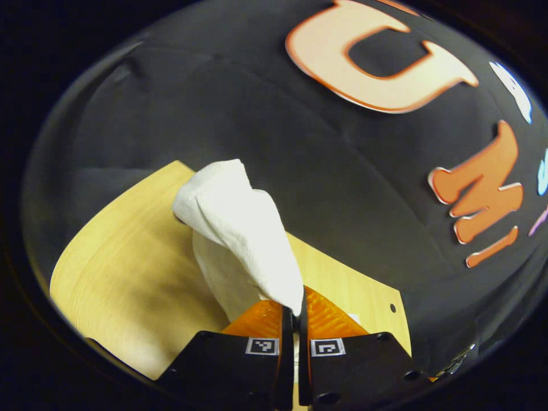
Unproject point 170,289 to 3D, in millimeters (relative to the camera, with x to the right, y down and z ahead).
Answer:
(-207, 181, 280)

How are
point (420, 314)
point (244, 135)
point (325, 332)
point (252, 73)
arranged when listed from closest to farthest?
1. point (325, 332)
2. point (252, 73)
3. point (244, 135)
4. point (420, 314)

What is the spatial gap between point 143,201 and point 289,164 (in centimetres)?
36.5

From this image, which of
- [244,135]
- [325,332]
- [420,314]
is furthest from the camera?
[420,314]

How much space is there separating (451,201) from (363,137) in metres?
0.281

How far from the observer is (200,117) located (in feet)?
1.161

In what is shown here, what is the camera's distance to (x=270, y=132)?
339 millimetres

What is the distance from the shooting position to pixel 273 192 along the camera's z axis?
17.33 inches

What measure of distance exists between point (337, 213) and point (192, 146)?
1.342ft

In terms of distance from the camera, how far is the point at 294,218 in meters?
0.480

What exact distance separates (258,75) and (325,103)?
0.142 metres

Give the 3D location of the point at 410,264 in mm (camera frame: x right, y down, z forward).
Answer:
(439, 220, 447)

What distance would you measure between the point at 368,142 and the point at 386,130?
0.045m

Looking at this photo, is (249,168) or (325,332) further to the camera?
(249,168)

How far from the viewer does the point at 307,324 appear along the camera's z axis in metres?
0.083

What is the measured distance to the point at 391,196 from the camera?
13.25 inches

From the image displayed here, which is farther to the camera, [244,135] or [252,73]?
[244,135]

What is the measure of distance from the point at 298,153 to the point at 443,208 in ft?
1.231

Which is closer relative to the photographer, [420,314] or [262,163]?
[262,163]

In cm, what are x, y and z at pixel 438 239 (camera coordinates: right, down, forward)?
(45.4, 10.7, 34.7)

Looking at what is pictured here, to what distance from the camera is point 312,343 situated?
6.0 cm

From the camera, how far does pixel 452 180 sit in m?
0.246

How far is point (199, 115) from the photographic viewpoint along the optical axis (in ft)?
1.148
